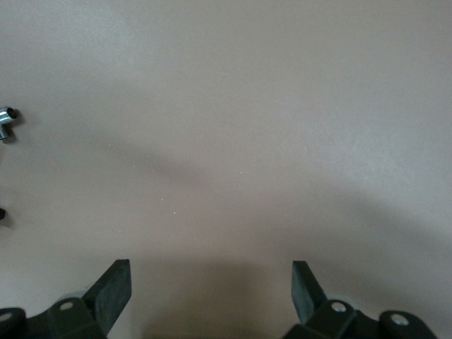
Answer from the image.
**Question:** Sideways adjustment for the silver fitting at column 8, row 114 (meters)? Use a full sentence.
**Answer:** Measured sideways from the fingers, the position of the silver fitting at column 8, row 114 is 0.269 metres to the left.

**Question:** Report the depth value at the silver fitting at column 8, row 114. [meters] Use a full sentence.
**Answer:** From the lens, the silver fitting at column 8, row 114 is about 0.345 metres away.

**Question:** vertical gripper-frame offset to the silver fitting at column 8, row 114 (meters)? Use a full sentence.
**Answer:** In the gripper's own frame, the silver fitting at column 8, row 114's up/down displacement from the approach line is 0.119 metres up.

